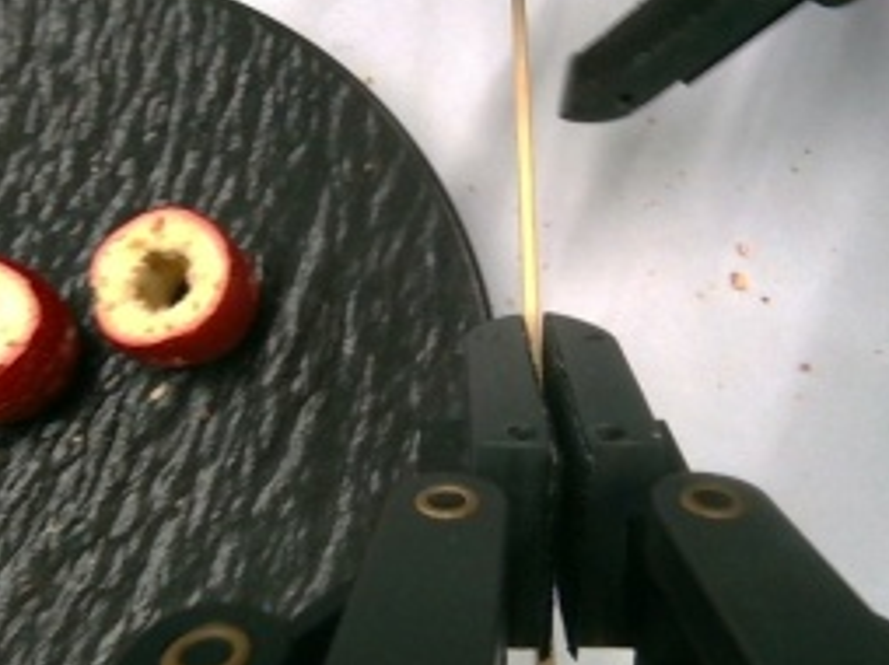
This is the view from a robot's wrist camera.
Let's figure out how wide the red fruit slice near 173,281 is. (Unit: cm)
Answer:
3.0
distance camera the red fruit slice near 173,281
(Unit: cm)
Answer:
14.4
